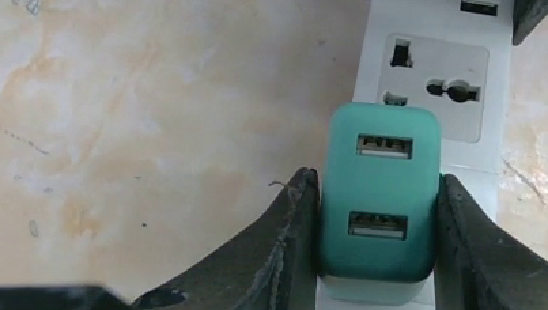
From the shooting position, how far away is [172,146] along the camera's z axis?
0.717ft

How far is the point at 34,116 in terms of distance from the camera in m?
0.227

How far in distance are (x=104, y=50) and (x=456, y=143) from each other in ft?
0.445

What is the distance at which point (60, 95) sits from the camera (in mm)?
228

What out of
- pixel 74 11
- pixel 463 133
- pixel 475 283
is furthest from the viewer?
pixel 74 11

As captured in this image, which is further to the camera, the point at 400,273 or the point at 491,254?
the point at 400,273

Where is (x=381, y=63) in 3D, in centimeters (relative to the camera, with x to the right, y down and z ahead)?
(3.5, -2.9, 18.5)

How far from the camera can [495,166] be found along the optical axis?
17.3cm

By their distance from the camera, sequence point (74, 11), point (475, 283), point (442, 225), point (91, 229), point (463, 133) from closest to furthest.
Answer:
1. point (475, 283)
2. point (442, 225)
3. point (463, 133)
4. point (91, 229)
5. point (74, 11)

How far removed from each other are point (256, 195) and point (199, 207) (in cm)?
2.0

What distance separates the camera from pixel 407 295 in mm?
135

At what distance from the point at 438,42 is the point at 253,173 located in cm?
7.9

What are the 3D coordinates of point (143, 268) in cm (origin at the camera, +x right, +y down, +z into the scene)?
(-4.2, 3.7, 20.8)

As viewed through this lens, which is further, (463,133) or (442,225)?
(463,133)

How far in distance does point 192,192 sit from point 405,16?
0.095 meters

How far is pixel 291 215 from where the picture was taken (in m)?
0.114

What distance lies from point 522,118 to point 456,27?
4.8 cm

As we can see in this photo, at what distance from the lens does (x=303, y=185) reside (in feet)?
0.443

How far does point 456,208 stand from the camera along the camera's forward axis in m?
0.114

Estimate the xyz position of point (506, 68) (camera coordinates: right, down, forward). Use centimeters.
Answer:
(7.5, -2.8, 18.0)

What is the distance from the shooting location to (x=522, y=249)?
0.300ft

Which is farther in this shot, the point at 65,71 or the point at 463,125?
the point at 65,71

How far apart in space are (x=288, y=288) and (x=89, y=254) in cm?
14.5
